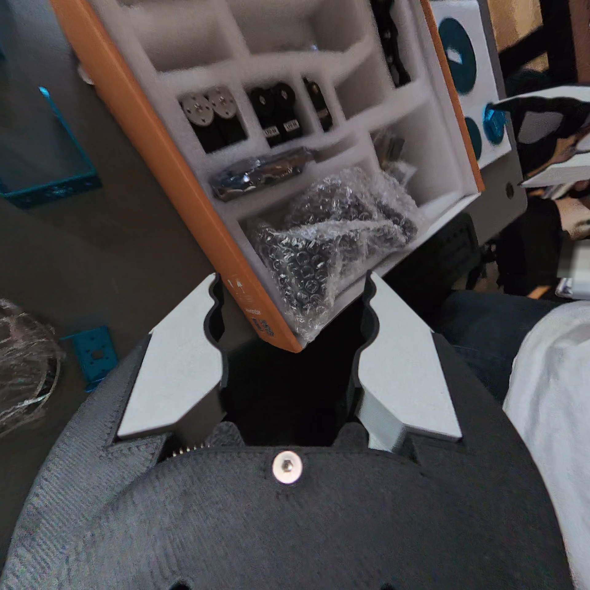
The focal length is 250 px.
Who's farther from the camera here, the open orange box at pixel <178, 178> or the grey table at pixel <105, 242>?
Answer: grey table
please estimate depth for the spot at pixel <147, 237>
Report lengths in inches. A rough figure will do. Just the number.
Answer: 8
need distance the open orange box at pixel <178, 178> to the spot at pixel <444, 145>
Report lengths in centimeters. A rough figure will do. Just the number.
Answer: 32
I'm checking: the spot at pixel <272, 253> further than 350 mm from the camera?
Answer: Nope.
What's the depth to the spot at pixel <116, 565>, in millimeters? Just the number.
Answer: 39
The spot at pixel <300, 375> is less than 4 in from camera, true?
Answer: Nope.
